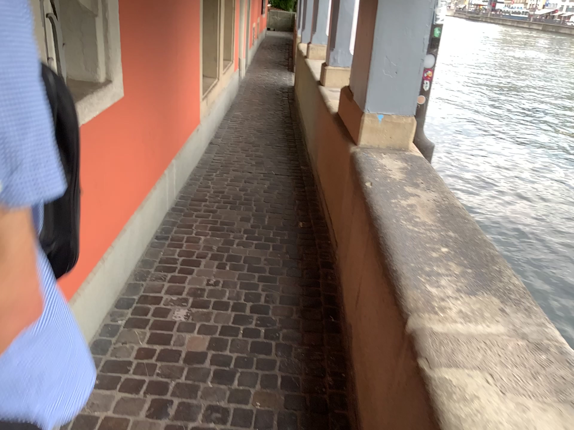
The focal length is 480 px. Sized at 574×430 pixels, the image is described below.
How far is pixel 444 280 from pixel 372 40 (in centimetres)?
161

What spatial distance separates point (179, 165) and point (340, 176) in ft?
4.85

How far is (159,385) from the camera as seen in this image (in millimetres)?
1822

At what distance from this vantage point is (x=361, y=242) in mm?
2014

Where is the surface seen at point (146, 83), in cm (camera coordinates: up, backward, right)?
(73, -263, -75)

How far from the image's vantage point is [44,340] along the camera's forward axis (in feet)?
1.86

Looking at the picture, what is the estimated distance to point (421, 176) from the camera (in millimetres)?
2277

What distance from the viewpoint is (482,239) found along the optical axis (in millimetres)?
1734

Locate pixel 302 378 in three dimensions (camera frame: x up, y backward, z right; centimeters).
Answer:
(-66, -194, 8)

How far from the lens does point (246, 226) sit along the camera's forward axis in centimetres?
318

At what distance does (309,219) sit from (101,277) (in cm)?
162

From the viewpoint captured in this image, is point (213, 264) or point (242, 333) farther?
point (213, 264)

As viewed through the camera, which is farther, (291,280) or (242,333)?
(291,280)

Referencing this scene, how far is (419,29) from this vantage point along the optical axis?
2.45 m

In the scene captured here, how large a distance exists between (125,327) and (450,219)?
1.46m

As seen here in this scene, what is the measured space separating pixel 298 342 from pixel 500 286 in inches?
38.9

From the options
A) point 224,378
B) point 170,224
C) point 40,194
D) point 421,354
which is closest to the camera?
point 40,194

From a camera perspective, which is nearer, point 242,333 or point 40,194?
point 40,194

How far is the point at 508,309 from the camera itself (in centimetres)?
132

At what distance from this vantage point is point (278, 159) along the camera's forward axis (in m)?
4.59

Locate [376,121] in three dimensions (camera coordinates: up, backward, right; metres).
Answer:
(0.53, -2.69, 0.53)

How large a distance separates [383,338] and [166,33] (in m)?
2.36

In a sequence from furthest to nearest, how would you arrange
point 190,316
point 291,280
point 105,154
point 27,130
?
point 291,280, point 190,316, point 105,154, point 27,130
